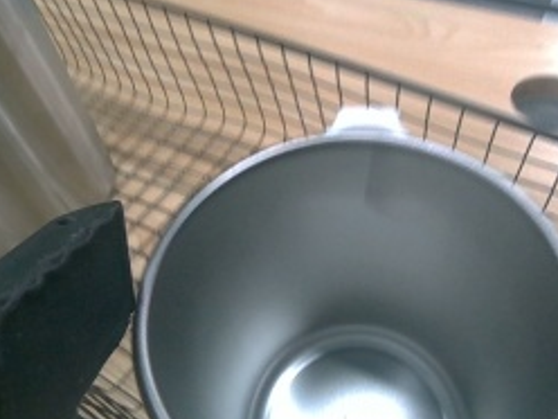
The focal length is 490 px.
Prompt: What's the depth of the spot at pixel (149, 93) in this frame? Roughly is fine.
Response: 314 millimeters

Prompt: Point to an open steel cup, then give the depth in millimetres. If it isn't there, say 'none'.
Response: (372, 260), 125 millimeters

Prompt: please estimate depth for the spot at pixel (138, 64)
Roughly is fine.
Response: 337 millimeters

